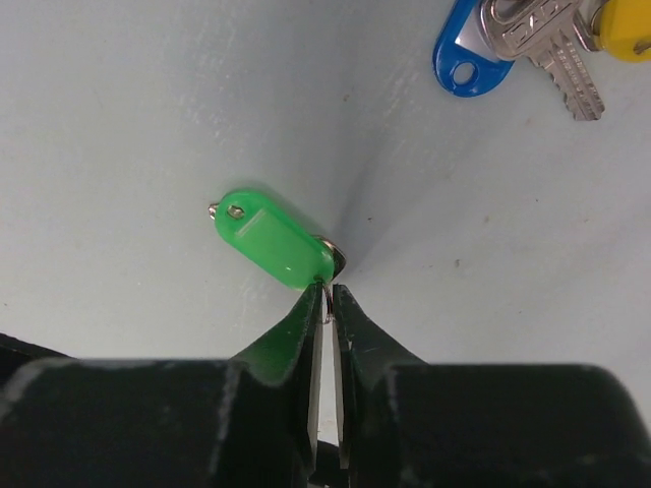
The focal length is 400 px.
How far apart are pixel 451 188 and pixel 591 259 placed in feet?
0.223

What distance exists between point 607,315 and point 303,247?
0.448 ft

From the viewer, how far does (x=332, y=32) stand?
0.107 meters

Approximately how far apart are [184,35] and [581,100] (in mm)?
115

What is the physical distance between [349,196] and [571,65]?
2.92 inches

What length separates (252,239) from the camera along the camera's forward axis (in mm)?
141

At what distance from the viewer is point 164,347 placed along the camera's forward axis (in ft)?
0.592

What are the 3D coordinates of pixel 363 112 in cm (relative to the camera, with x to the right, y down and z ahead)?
(1.0, -4.1, 12.0)

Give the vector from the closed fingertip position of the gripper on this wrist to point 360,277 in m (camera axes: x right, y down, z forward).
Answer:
(0.013, -0.005, 0.008)

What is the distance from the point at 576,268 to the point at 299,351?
12.6cm

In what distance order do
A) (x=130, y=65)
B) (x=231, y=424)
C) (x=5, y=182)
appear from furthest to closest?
(x=5, y=182)
(x=130, y=65)
(x=231, y=424)

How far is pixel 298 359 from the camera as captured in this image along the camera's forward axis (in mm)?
80

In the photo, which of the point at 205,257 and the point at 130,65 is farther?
the point at 205,257

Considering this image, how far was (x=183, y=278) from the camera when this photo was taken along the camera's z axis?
0.157 m

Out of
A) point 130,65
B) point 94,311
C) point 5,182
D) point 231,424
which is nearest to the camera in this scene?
point 231,424

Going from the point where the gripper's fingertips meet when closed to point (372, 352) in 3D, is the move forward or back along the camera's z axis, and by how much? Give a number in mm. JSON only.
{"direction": "back", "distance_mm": 66}

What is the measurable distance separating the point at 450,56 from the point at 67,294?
0.166 meters

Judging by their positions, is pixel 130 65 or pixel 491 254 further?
pixel 491 254

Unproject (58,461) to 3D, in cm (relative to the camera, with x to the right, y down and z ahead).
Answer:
(-2.1, 1.6, 3.0)

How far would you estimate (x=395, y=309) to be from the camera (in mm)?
168

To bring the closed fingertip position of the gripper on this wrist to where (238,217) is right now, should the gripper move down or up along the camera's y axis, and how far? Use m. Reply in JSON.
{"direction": "up", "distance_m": 0.027}

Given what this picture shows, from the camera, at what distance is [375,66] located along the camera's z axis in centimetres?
11.3

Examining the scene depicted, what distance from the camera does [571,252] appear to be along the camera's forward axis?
0.151m

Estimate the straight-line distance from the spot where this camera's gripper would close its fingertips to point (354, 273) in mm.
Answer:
14

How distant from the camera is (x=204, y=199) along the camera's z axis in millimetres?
137

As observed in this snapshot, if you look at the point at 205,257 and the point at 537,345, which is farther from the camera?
the point at 537,345

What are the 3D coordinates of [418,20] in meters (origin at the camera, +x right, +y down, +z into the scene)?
(0.024, -0.061, 0.106)
